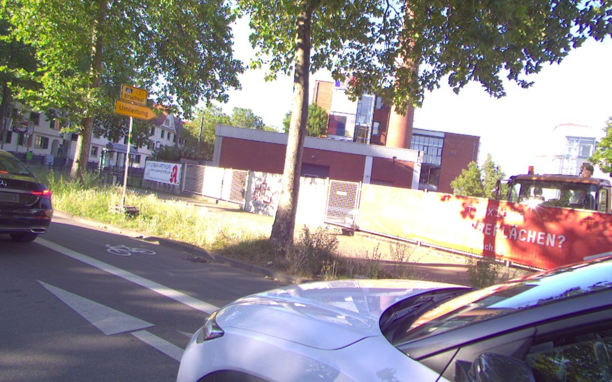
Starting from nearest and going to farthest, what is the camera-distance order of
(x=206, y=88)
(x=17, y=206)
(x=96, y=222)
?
1. (x=17, y=206)
2. (x=96, y=222)
3. (x=206, y=88)

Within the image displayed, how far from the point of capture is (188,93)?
19279mm

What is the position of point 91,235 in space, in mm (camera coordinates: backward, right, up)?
(-8579, -4524, -894)

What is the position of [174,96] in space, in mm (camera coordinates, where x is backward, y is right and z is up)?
(-19948, -6516, 4465)

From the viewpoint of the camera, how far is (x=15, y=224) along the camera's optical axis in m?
5.82

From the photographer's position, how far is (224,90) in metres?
18.4

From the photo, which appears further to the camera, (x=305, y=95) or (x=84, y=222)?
(x=84, y=222)

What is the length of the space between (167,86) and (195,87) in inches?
61.7

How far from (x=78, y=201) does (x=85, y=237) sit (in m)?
4.38

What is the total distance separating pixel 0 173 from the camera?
19.7 feet

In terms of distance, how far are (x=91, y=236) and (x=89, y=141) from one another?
30.3 ft

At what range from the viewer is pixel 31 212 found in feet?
19.6

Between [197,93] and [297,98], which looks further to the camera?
[197,93]

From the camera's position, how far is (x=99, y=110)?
52.2 feet

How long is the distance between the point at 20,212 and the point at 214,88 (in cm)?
1516

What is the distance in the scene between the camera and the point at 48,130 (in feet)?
190

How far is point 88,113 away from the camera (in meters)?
15.9

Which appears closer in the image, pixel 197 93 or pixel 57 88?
pixel 57 88

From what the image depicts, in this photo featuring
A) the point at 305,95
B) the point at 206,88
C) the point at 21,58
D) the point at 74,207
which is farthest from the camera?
the point at 21,58

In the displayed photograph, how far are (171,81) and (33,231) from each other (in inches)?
603

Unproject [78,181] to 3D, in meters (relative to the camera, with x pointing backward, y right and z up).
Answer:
(-13.21, -7.39, 0.29)

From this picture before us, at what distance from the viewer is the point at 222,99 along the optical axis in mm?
18479

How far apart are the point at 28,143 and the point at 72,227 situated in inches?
2244
